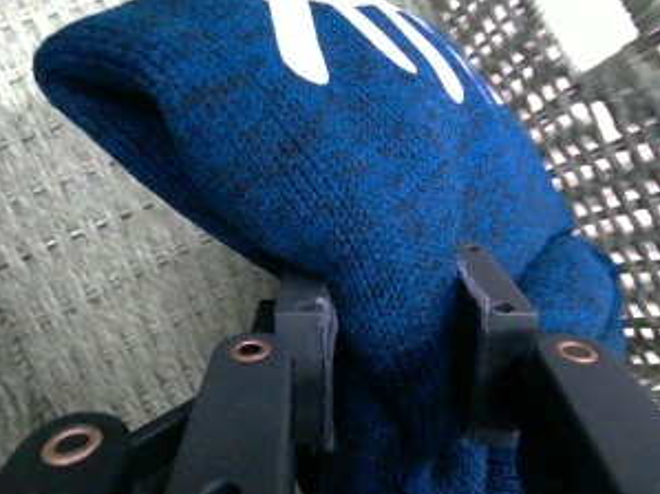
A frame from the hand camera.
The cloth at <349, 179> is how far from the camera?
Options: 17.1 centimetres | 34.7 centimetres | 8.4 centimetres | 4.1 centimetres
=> 8.4 centimetres
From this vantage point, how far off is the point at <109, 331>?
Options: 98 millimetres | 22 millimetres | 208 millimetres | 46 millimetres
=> 208 millimetres
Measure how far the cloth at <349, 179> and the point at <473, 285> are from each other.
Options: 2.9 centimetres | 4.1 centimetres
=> 2.9 centimetres
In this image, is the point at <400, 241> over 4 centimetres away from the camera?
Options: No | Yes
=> Yes
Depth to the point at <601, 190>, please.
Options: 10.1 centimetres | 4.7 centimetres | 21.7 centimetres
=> 21.7 centimetres
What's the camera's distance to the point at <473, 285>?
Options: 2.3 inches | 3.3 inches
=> 3.3 inches
